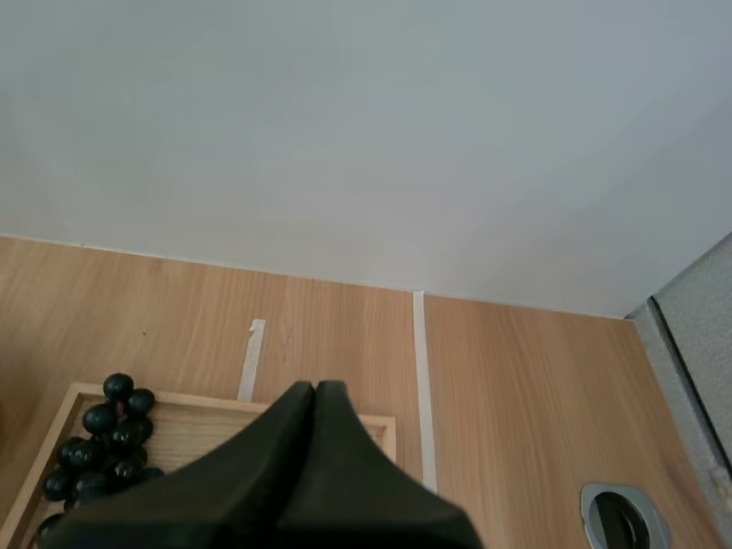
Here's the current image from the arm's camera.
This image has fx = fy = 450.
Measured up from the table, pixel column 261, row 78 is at 21.7 cm.
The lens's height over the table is 38.7 cm.
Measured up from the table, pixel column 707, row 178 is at 20.4 cm.
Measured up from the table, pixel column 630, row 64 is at 27.6 cm.
